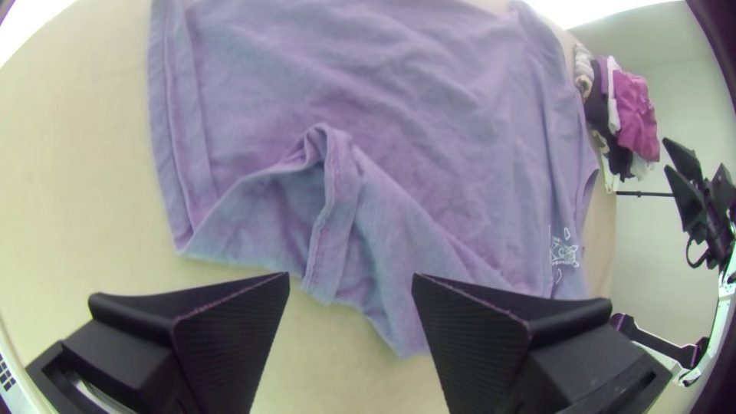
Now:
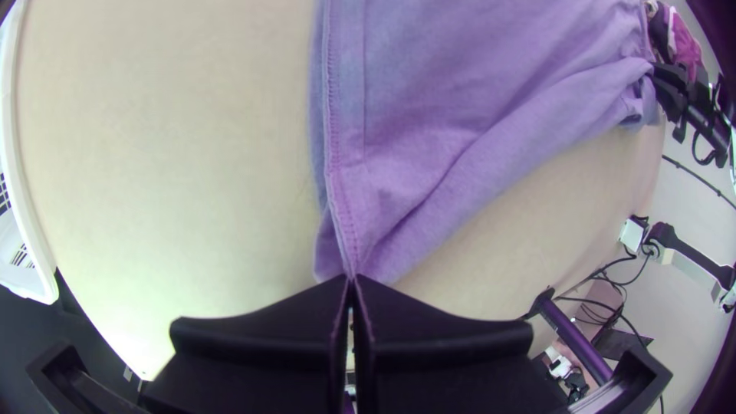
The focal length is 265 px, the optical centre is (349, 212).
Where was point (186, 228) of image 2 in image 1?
out of view
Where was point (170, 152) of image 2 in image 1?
out of view
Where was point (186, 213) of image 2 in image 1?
out of view
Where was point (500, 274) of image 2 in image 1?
out of view
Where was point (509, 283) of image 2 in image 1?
out of view
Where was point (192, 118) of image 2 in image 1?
out of view
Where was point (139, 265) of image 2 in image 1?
out of view
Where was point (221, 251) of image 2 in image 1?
out of view
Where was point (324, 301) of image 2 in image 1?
on the gripper
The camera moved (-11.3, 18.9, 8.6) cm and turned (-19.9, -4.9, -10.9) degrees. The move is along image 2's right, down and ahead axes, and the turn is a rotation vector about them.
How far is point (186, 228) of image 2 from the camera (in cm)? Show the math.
In image 1: out of view, so can't triangulate
Depth by eye ≈ 16.0 cm
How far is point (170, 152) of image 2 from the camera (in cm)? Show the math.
In image 1: out of view, so can't triangulate
Depth by eye ≈ 13.6 cm
